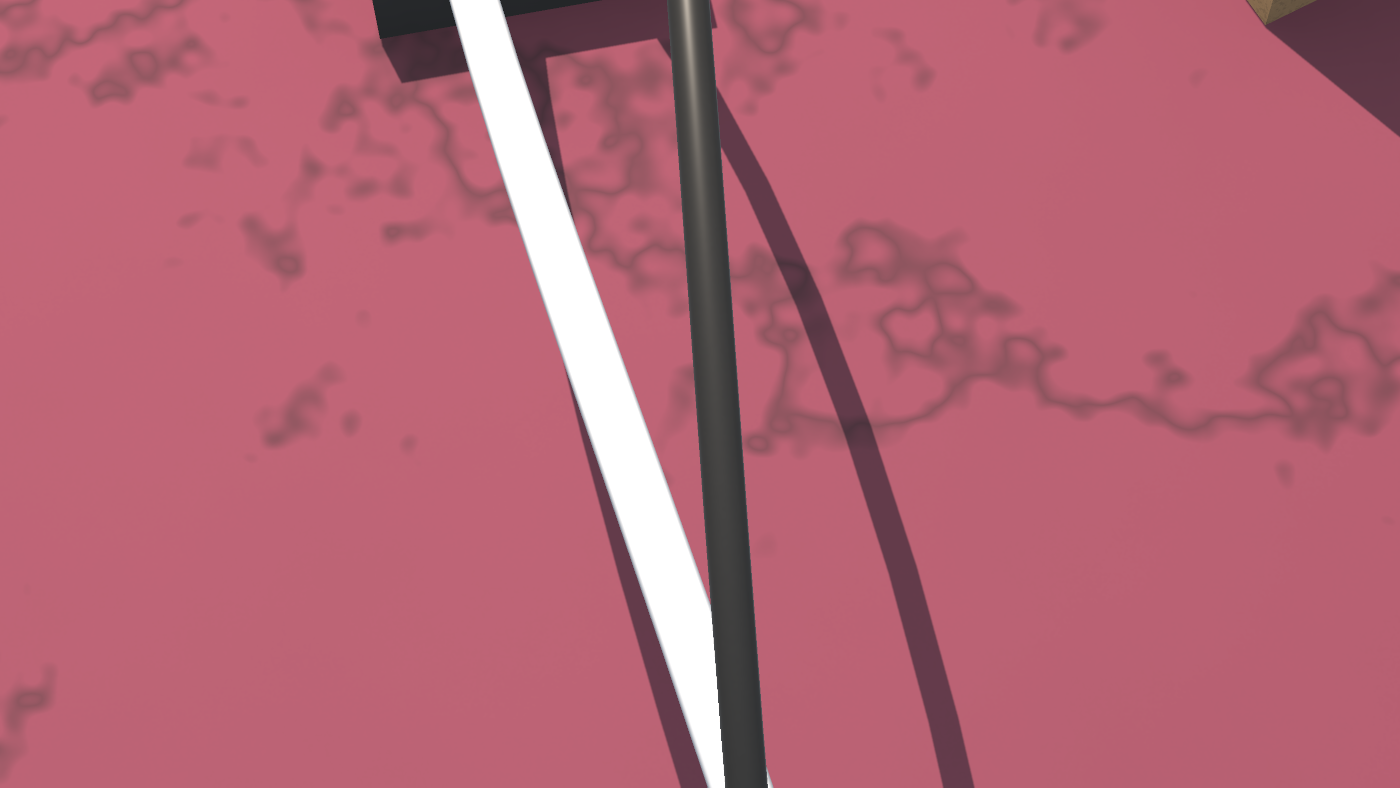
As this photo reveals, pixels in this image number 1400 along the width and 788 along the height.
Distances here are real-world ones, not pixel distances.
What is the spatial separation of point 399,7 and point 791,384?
0.118 meters

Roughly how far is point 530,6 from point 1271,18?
0.160 m

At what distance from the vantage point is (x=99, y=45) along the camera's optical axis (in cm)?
64.4

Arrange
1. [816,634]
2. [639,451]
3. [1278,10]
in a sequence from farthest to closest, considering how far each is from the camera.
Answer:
[1278,10] > [816,634] > [639,451]

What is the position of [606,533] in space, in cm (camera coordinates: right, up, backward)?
(-1.9, -2.8, -59.4)

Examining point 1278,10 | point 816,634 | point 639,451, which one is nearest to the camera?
point 639,451

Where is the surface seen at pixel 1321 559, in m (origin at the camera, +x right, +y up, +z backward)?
(0.124, -0.033, -0.590)

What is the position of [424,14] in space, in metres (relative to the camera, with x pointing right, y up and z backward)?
(-0.059, 0.081, -0.636)

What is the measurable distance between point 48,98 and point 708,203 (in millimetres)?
338

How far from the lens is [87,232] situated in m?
0.624

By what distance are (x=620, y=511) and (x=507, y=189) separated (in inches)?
2.70

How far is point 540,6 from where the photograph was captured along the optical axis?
642mm

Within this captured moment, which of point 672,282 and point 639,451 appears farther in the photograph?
point 672,282

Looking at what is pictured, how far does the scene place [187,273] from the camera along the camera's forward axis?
0.620 metres

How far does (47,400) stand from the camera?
608 mm

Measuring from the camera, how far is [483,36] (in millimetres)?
473

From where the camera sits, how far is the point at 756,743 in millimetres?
338

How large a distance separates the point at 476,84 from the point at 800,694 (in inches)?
6.49

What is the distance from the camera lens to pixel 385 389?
23.94 inches

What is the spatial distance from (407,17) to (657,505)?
0.861 feet

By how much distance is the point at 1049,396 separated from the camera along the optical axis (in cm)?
60.6

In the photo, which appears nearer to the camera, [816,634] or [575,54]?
[816,634]

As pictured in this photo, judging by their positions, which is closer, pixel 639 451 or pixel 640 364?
pixel 639 451
